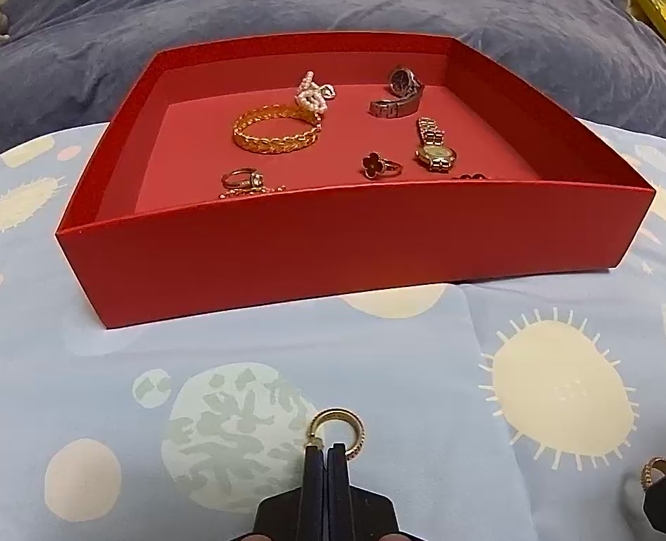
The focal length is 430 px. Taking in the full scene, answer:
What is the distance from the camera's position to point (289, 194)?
0.432ft

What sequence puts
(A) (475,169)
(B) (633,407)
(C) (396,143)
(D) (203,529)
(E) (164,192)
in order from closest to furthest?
(D) (203,529), (B) (633,407), (E) (164,192), (A) (475,169), (C) (396,143)

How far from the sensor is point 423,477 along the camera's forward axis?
117mm

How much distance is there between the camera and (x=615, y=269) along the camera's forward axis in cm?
19.2

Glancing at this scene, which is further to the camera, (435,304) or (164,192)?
(164,192)

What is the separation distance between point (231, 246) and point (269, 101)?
212 millimetres

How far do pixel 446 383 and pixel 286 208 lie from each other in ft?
0.26

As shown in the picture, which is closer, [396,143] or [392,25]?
[396,143]

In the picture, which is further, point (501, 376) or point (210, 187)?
point (210, 187)

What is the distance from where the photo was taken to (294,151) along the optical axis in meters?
0.25

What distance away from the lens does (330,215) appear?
14.1cm

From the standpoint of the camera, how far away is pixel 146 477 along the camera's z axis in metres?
0.11

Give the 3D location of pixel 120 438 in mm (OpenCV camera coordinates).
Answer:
(-70, 52, 121)

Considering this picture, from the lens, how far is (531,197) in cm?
14.9

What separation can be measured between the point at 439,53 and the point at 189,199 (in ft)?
0.82

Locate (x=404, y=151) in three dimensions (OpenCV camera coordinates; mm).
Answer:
(43, -74, 258)

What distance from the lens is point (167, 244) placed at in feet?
0.44

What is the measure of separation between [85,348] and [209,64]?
0.822ft

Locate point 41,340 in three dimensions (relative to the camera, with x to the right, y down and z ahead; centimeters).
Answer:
(-12.0, 2.3, 14.8)

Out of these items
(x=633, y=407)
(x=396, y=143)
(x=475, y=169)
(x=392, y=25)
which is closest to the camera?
(x=633, y=407)

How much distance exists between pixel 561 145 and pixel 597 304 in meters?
0.10

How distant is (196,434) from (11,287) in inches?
5.18

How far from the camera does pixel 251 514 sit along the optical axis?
106 millimetres
